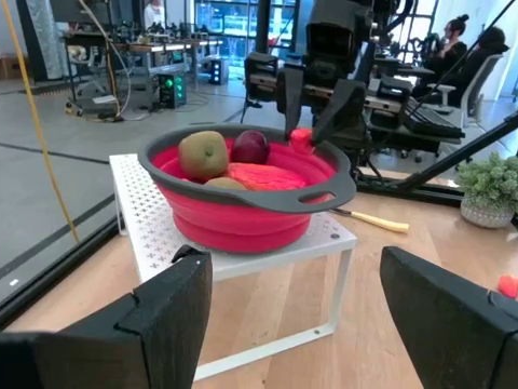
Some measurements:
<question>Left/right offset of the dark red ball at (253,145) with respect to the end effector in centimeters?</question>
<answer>left: 2.2</answer>
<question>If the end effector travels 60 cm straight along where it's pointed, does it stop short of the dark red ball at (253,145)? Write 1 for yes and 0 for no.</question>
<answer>0</answer>
